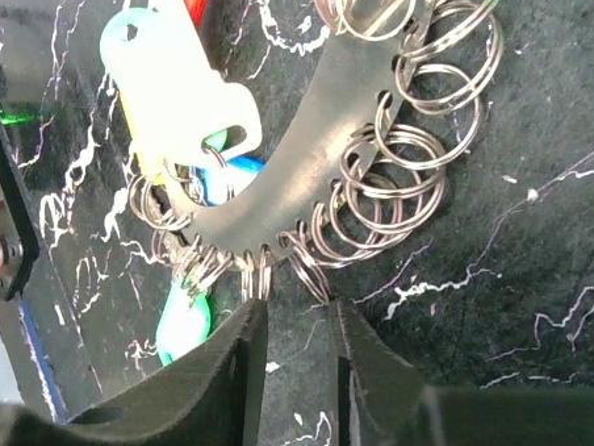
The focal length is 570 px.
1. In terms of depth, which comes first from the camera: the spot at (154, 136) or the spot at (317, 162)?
spot at (317, 162)
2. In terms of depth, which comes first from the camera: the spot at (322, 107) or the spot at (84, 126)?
spot at (322, 107)
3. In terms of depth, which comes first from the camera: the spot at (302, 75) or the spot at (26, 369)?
spot at (302, 75)
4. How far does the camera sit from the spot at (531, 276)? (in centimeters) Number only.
11.2
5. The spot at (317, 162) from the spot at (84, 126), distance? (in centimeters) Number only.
15.1
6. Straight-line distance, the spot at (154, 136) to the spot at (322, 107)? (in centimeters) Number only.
7.7
